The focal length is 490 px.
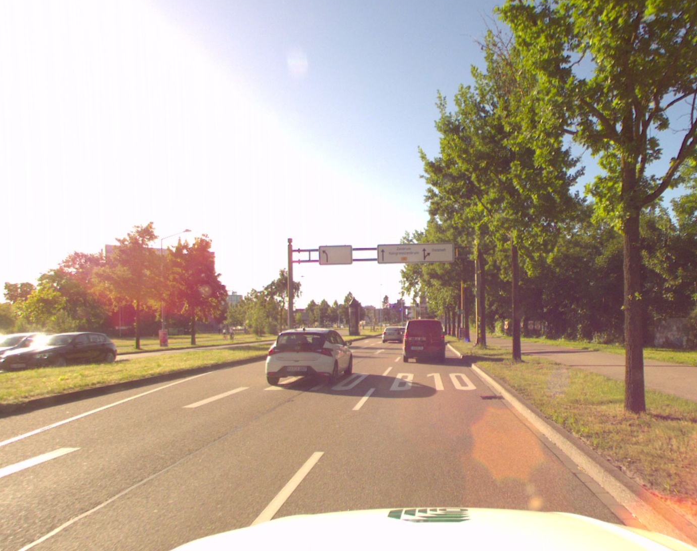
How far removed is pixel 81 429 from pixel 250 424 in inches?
92.6

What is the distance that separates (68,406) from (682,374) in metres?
13.2

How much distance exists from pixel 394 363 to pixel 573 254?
68.3 feet

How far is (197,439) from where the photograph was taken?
21.9 ft

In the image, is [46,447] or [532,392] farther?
[532,392]

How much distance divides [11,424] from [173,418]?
7.44 ft

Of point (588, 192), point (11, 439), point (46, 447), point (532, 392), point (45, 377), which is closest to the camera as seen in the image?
point (46, 447)

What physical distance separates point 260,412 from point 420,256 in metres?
24.5

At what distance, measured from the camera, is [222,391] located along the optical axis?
37.5 feet

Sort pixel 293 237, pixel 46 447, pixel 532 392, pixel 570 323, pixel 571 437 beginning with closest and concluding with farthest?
1. pixel 571 437
2. pixel 46 447
3. pixel 532 392
4. pixel 293 237
5. pixel 570 323

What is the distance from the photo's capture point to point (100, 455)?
6119 mm

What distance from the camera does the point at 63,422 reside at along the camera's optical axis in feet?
26.8

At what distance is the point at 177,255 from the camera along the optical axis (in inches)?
2018

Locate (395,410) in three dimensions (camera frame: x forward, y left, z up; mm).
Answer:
(8415, -858, -2336)

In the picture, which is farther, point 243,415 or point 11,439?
point 243,415

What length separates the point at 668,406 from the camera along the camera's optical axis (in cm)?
688

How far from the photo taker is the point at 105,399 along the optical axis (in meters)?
10.6

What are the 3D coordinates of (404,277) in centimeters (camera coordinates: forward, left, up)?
(5540, -667, -27)

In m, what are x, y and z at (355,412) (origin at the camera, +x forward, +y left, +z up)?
(8.36, -0.16, -2.33)

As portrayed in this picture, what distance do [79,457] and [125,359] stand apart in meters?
14.2

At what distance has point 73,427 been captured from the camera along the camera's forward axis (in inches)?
307

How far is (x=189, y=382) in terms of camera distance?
44.2ft

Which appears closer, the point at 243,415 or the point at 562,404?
the point at 562,404
